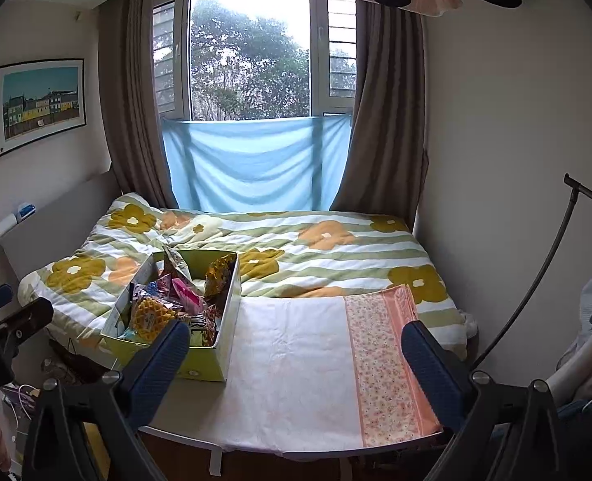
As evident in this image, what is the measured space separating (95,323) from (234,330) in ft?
1.976

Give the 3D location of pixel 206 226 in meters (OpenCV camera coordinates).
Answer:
(-0.464, -0.078, 1.259)

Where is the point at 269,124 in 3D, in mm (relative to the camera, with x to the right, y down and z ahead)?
(-161, -718, 1444)

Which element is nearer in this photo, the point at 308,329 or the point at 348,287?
the point at 308,329

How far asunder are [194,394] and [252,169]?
55.22 inches

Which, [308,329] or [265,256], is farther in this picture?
[265,256]

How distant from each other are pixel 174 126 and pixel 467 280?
185.4 cm

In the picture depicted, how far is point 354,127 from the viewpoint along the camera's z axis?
51.74 inches

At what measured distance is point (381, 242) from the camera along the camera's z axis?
1145 mm

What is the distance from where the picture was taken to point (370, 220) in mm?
1337

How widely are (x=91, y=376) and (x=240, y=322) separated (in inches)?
45.09

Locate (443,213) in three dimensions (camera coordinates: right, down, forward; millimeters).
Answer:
(747, -142, 1123)

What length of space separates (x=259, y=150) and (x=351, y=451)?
1.548 meters

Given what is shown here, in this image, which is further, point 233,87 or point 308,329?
point 233,87

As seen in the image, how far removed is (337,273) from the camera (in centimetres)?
95.6

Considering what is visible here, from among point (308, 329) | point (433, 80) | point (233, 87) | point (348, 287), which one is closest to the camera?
point (308, 329)

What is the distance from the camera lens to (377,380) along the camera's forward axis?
15.56 inches

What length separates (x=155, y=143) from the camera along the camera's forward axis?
1.351 metres

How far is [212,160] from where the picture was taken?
1.526 metres

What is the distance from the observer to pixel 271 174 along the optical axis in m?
1.576

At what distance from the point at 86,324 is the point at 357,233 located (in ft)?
4.090

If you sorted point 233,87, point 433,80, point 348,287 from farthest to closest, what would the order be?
point 233,87
point 433,80
point 348,287

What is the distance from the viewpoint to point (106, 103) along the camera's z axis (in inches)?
45.50
